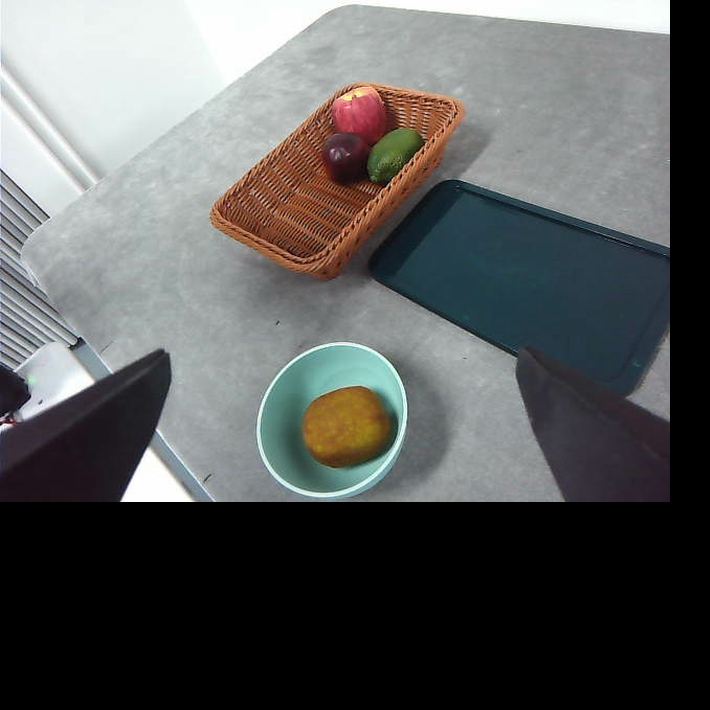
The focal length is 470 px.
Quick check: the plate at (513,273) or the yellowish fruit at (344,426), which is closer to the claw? the yellowish fruit
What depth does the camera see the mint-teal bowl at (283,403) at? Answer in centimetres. 40.4 centimeters
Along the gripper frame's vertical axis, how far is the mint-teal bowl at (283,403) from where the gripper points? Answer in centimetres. 19.7 centimeters down
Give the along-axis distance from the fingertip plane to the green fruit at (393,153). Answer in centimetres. 44.2 centimeters
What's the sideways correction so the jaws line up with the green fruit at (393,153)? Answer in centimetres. 5.7 centimeters right
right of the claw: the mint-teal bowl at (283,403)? no
